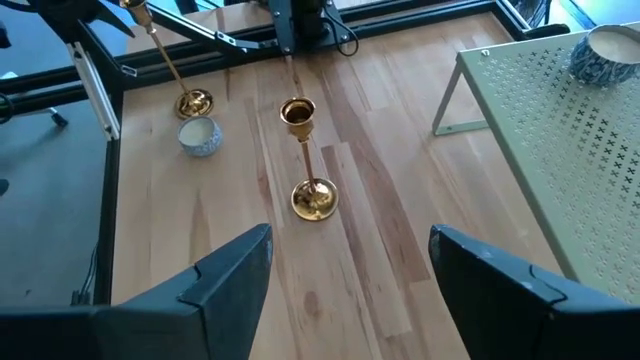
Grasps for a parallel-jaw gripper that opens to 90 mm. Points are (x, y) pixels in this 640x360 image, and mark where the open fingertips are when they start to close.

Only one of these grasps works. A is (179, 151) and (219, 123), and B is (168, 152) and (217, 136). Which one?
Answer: A

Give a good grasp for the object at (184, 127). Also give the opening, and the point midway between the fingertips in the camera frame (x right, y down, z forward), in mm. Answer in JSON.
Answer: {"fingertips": [[179, 154], [225, 127]], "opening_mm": 83, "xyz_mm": [-198, -64, 518]}

